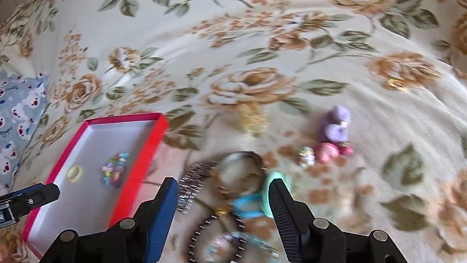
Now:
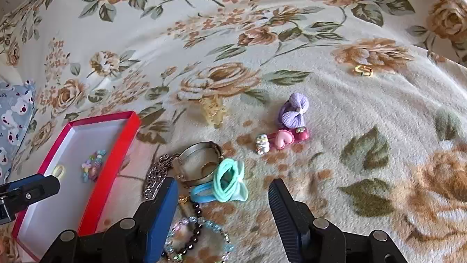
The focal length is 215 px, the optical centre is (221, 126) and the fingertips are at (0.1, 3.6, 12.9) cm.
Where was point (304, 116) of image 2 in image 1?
[346, 130]
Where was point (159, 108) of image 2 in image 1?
[188, 111]
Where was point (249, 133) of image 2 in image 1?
[290, 144]
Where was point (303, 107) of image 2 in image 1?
[345, 120]
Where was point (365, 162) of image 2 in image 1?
[402, 178]
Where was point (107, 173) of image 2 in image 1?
[131, 179]
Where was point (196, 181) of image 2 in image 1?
[238, 193]
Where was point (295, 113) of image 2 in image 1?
[337, 126]
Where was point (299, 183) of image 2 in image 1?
[344, 198]
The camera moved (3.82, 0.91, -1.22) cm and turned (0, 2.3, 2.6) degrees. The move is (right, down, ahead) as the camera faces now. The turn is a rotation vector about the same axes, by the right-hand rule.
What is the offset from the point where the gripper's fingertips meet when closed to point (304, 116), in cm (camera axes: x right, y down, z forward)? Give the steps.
Same point in image 1: (346, 130)
Lens distortion: too large to triangulate
Depth by eye ≈ 23.8 cm
Right of the camera ≈ 9.7 cm
Down from the camera ≈ -1.1 cm
From the fingertips = (right, down, depth) - fingertips = (9.7, -1.1, 23.8) - (0.1, 3.6, 12.9) = (9.6, -4.7, 10.9) cm
Is that point where the fingertips would close? no
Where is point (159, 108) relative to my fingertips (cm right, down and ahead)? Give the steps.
Same point in image 1: (188, 111)
Lens distortion: too large to triangulate
Depth by eye ≈ 36.3 cm
Right of the camera ≈ -10.7 cm
Down from the camera ≈ -3.1 cm
From the fingertips = (right, down, depth) - fingertips = (-10.7, -3.1, 36.3) - (0.1, 3.6, 12.9) = (-10.8, -6.7, 23.4) cm
Is that point where the fingertips would close? no
